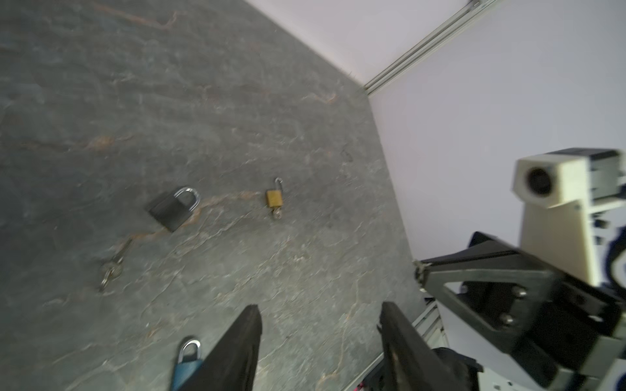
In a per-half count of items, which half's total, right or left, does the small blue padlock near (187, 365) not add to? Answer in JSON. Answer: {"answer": "right"}
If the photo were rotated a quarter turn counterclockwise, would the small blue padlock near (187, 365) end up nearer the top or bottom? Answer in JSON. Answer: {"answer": "bottom"}
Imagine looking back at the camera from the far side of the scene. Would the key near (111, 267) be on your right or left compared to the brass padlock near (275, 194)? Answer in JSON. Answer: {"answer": "right"}
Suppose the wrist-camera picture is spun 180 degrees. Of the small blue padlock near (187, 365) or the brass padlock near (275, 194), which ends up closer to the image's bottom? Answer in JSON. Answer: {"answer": "the brass padlock"}
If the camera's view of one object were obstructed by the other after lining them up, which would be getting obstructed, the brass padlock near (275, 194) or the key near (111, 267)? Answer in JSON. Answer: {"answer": "the brass padlock"}
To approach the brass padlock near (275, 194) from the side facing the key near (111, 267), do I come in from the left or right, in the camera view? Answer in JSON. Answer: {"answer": "left"}
